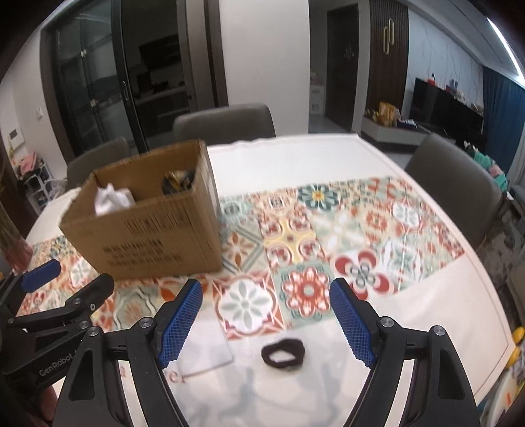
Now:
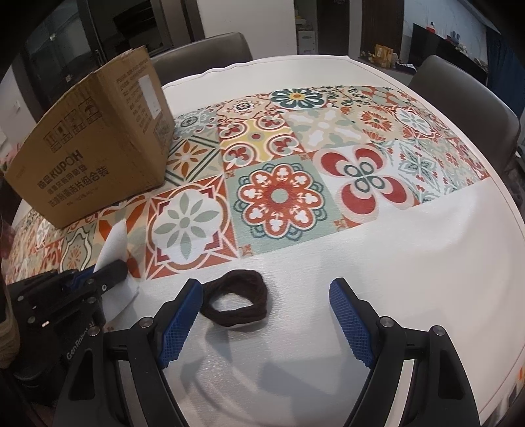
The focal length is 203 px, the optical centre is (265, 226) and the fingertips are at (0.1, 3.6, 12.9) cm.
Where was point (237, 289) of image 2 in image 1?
[285, 348]
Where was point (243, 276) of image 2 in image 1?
[290, 341]
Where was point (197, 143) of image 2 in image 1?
[243, 236]
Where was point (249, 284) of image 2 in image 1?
[294, 346]
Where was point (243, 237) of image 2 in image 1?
[287, 317]
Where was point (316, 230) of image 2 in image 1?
[330, 314]
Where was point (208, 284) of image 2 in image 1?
[268, 346]
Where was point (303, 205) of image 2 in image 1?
[323, 297]
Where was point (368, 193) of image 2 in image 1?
[363, 288]
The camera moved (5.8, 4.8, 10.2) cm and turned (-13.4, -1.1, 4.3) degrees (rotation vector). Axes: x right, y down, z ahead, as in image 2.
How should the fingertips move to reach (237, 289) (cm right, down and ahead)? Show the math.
In image 1: (285, 348)
Lens distortion: too large to triangulate
Depth by eye ≈ 13.9 cm
Right of the camera ≈ -2.0 cm
Down from the camera ≈ 4.5 cm
From the fingertips = (right, down, depth) − fingertips = (-2.0, 4.5, 13.9) − (0.1, 3.6, 12.9) = (-2.1, 0.9, 1.0) cm
If I closed now, would that point be between the fingertips? maybe
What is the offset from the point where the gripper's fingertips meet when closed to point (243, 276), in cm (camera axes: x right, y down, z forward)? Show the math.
In image 1: (290, 341)
Lens distortion: too large to triangulate
Depth by eye ≈ 13.5 cm
Right of the camera = (x − centre x) × depth / focal length = (243 − 265) × 13.5 / 203 = -1.5 cm
Down from the camera = (y − centre y) × depth / focal length = (276 − 226) × 13.5 / 203 = 3.3 cm
From the fingertips = (right, down, depth) − fingertips = (-1.5, 3.3, 13.5) − (0.1, 3.6, 12.9) = (-1.6, -0.3, 0.6) cm
If I closed now, would that point be between the fingertips? maybe
